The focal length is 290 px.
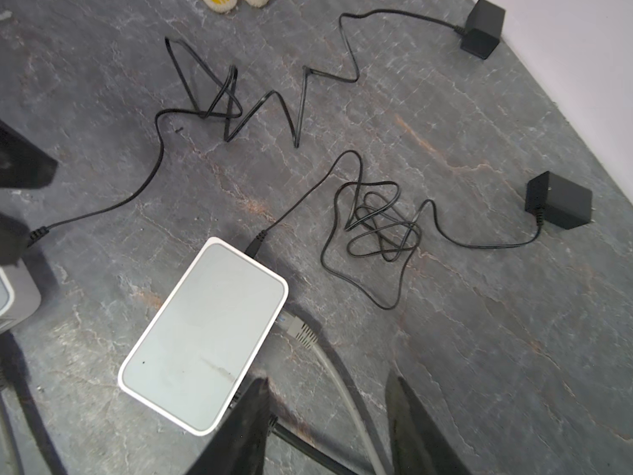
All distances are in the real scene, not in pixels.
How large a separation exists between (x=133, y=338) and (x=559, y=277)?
36.9 cm

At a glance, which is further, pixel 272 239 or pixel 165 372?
pixel 272 239

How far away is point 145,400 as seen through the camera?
18.3 centimetres

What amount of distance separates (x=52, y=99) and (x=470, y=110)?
39.3 centimetres

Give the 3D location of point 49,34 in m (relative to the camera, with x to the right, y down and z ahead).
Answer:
(-0.236, -0.169, 0.259)

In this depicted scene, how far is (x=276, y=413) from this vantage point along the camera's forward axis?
211 millimetres

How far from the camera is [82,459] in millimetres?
190

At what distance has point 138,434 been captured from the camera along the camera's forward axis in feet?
0.646

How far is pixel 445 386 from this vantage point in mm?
230

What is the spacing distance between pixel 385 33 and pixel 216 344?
1.105 ft

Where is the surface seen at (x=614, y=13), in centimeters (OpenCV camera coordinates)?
(30.0, -21.1, 26.9)

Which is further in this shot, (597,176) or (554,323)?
(597,176)

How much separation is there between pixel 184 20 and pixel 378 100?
0.205 m

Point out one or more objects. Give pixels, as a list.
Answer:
- black cable (311,451)
- grey cable (352,409)

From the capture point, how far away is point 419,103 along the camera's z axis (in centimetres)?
29.6

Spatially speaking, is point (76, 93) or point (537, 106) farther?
point (537, 106)

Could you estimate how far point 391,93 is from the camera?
11.58 inches

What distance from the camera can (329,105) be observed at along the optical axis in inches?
11.03
